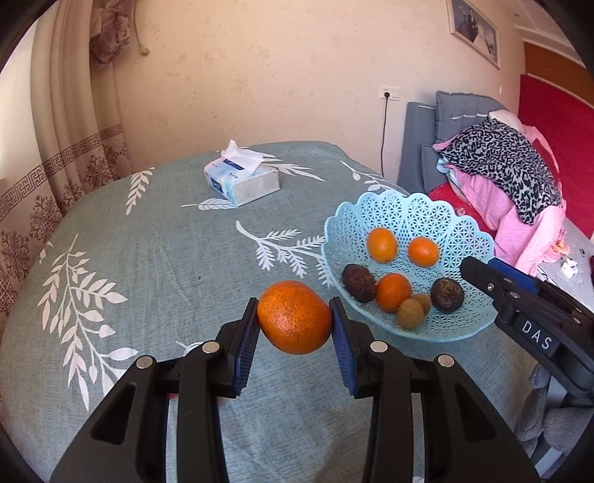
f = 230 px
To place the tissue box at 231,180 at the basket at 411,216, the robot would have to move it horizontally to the right in the image.
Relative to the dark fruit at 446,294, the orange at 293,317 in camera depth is closer.
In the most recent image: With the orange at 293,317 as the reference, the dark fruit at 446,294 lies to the right in the picture.
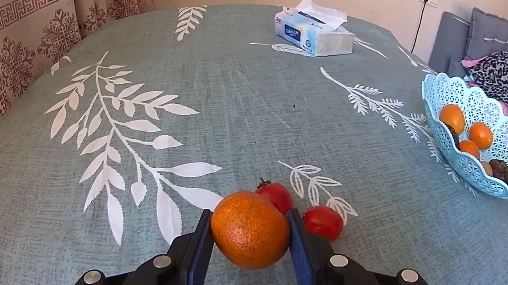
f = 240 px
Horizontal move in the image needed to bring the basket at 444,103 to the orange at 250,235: left.
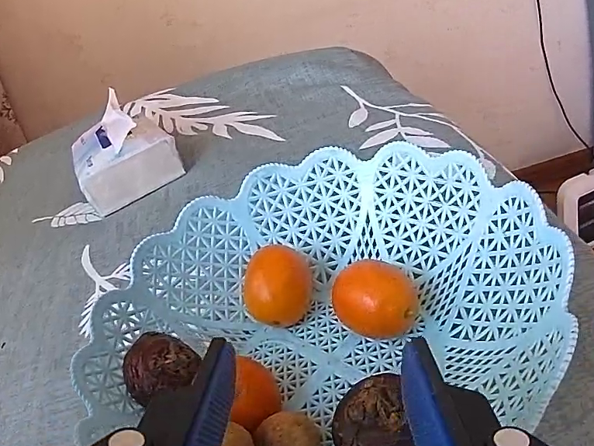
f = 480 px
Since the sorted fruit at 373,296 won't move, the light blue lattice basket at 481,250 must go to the left in the image to meet it.
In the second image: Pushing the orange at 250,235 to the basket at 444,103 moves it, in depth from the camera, farther
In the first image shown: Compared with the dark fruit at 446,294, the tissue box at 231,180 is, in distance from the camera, farther.
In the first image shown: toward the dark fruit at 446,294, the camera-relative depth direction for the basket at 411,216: closer
